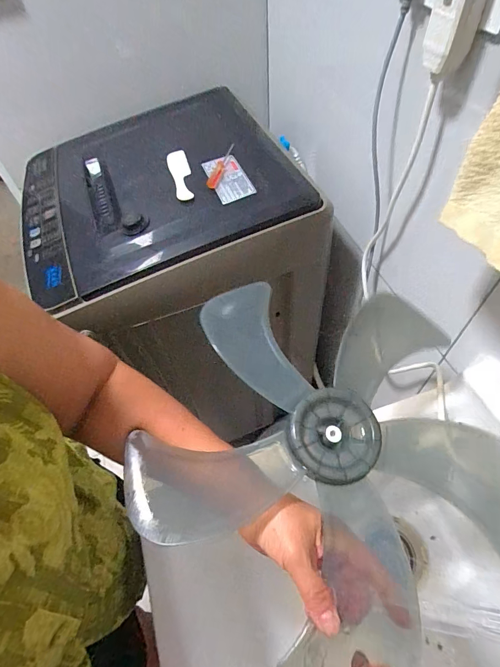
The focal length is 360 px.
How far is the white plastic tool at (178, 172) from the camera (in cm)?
65.1
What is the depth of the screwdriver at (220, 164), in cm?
65.0
